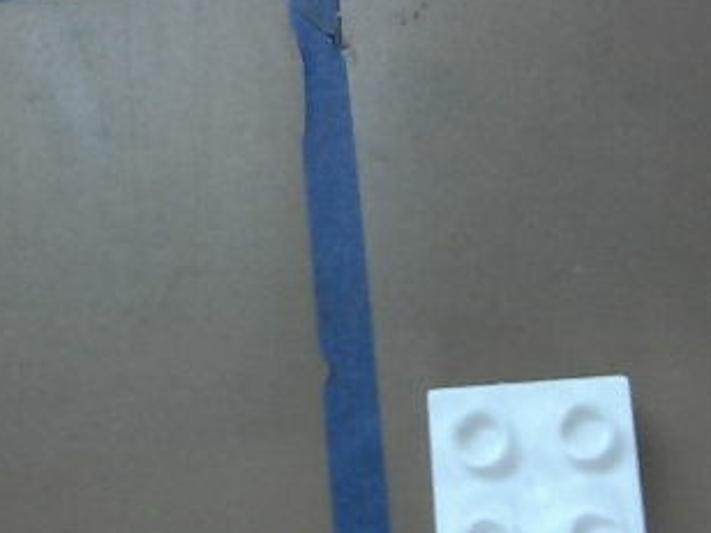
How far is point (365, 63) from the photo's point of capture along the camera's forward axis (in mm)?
204

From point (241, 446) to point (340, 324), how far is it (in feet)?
0.09

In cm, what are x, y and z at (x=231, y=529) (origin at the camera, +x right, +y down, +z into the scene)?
(-2.2, 4.6, 19.2)

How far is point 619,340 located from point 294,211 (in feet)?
0.21

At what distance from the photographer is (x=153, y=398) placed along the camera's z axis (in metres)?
0.20

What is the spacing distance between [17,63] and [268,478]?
9.7cm

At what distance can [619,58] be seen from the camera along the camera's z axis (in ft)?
0.64

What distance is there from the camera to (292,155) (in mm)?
203

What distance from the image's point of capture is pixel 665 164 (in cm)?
19.1

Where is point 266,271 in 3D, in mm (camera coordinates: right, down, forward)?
(-16, 1, 200)

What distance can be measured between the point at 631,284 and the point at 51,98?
117 mm

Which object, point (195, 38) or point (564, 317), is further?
point (195, 38)

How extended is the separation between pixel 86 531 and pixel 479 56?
11.2cm

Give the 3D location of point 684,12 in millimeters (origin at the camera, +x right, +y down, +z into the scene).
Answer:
(61, -47, 196)

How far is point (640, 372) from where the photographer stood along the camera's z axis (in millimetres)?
186

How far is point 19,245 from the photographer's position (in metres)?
0.21

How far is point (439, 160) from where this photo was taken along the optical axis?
0.650 ft

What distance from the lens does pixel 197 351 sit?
7.84 inches

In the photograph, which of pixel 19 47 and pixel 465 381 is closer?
pixel 465 381

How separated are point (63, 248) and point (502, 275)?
8.3cm

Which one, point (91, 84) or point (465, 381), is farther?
point (91, 84)
